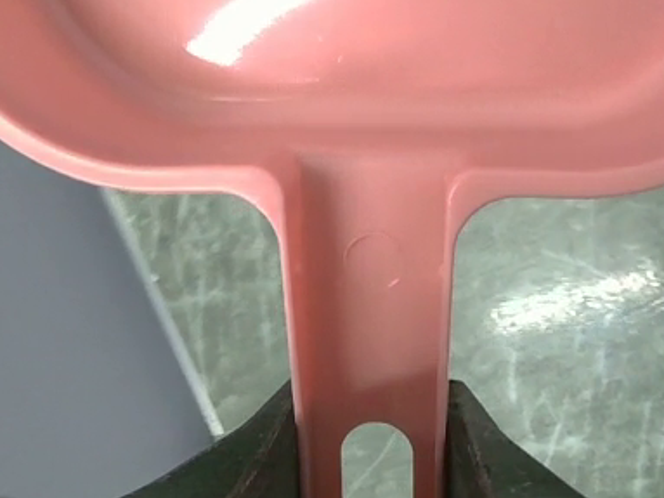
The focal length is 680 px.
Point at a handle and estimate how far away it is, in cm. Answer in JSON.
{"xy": [368, 245], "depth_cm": 10.1}
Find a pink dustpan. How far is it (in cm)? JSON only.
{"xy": [371, 63], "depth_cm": 12.0}
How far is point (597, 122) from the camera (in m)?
0.117
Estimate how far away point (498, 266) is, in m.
0.320
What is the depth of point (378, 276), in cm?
10.3
